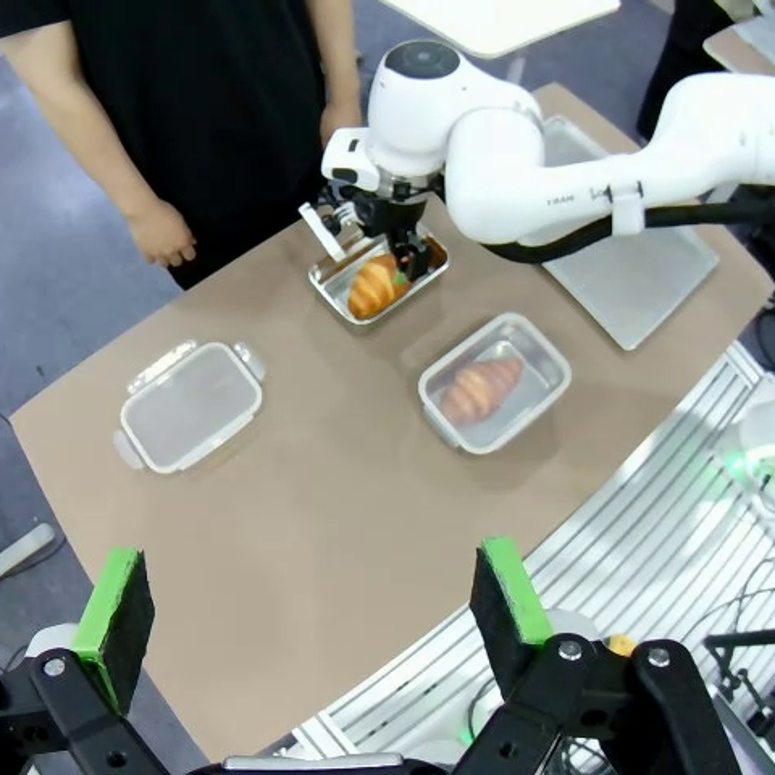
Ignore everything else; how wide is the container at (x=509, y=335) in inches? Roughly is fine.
5in.
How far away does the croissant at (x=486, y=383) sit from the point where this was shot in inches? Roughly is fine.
30in.
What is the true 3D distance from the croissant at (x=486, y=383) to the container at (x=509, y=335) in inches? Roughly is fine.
3in.
